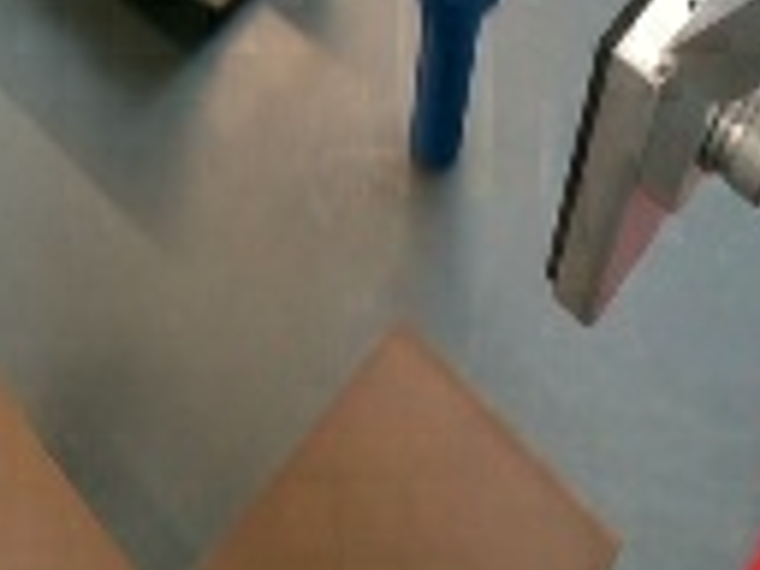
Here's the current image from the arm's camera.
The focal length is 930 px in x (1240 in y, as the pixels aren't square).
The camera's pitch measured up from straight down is 33°.
